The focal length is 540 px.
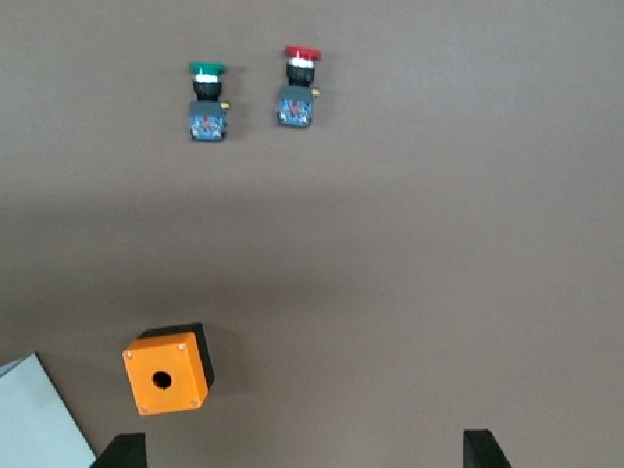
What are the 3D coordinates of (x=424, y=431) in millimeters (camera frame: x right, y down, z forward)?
(138, 243, 648)

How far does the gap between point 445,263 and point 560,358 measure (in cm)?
18.3

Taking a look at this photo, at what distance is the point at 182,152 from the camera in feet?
1.970

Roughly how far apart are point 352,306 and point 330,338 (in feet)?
0.157

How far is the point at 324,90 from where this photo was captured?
0.574 metres

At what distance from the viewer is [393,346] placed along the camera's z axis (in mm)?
627

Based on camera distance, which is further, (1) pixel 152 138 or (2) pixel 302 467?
(2) pixel 302 467

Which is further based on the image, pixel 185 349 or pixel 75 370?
pixel 75 370

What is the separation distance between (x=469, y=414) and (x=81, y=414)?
0.481 m

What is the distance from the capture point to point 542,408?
629 millimetres

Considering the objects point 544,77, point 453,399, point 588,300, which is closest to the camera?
point 544,77

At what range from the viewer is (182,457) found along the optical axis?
68.4 centimetres

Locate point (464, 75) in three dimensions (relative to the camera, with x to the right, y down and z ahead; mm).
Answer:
(160, -166, 557)

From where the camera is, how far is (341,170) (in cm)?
58.9

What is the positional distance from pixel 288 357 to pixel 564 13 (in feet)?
1.579

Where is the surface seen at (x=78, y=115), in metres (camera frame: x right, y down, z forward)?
(-0.254, -0.129, 0.602)

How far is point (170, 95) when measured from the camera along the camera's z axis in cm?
58.8

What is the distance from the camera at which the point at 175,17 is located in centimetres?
57.0

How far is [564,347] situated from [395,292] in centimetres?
21.1

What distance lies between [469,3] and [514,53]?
0.070m

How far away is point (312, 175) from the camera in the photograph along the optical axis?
59.4 centimetres

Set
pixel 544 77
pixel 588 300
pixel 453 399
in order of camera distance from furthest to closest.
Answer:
pixel 453 399
pixel 588 300
pixel 544 77

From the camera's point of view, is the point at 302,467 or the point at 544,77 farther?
the point at 302,467
